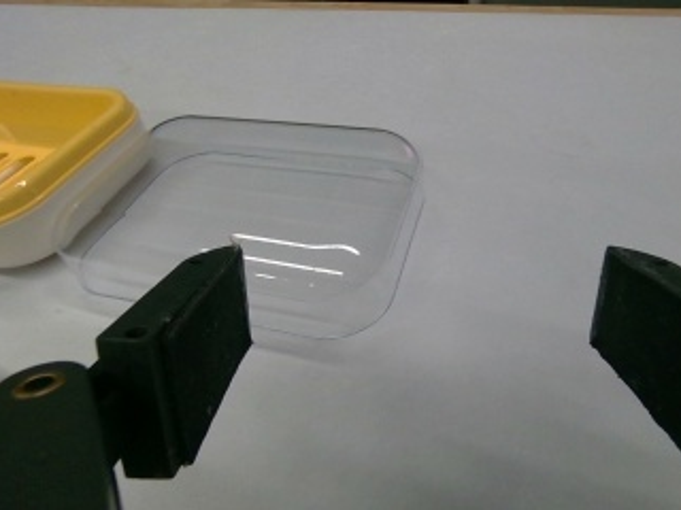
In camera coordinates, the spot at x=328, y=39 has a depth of 33 centimetres.
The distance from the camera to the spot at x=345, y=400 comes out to 14 centimetres.
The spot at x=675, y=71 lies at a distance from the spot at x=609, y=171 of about 11 centimetres.
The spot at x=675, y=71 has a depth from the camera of 25 centimetres.
